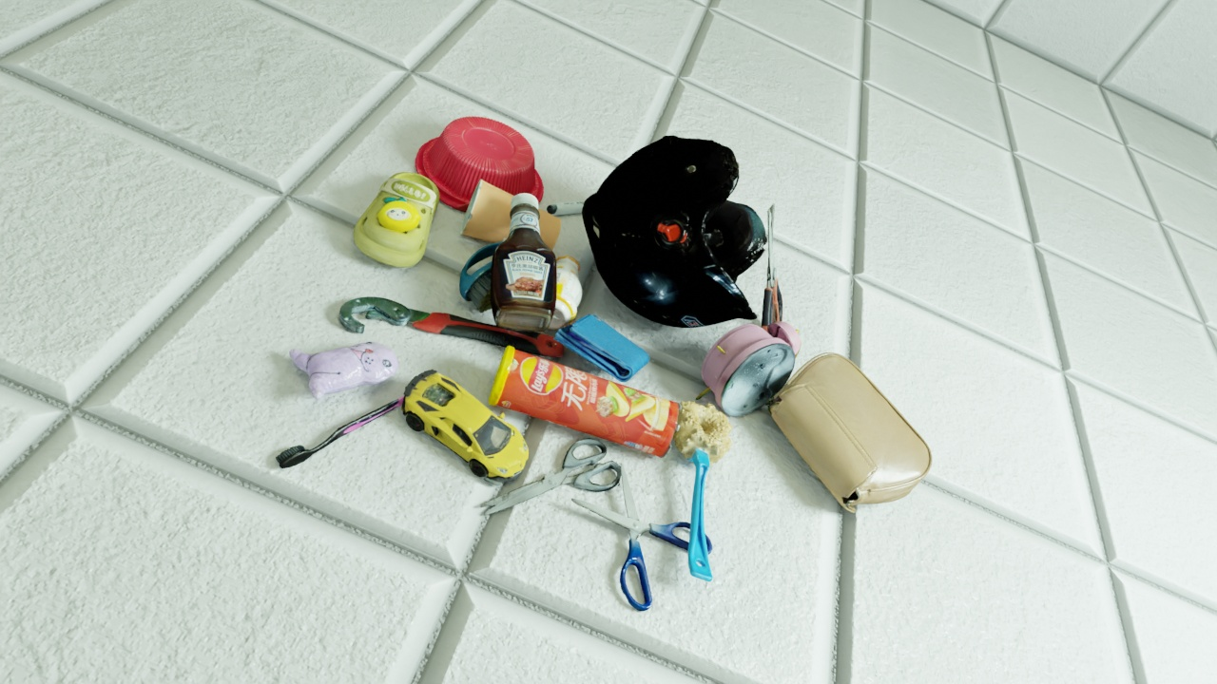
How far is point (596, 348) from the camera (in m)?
1.050
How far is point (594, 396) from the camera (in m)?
0.972
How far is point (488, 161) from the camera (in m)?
1.232
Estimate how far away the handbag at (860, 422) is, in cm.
111.0
